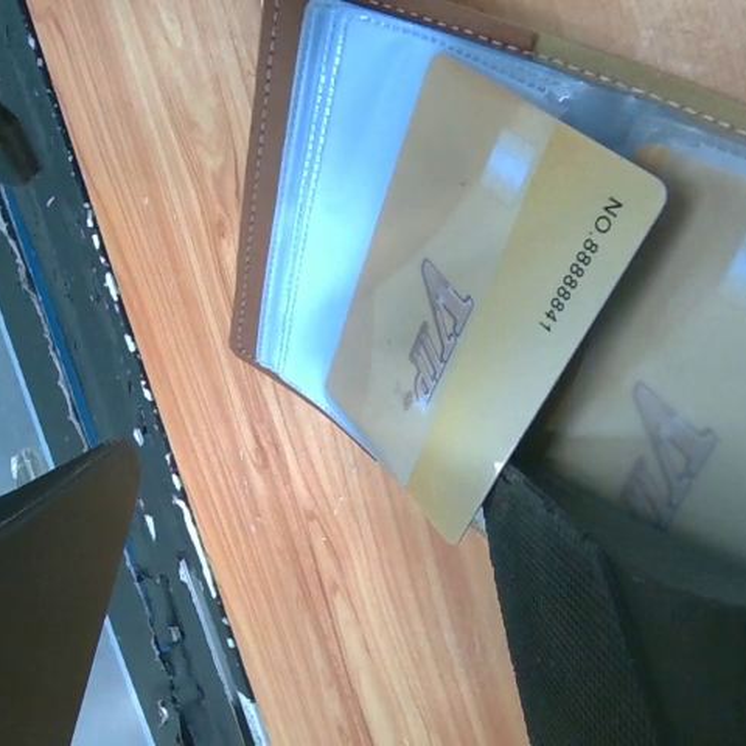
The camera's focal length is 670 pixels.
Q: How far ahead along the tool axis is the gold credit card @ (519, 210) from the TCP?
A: 11 mm
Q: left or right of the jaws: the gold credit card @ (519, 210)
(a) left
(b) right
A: b
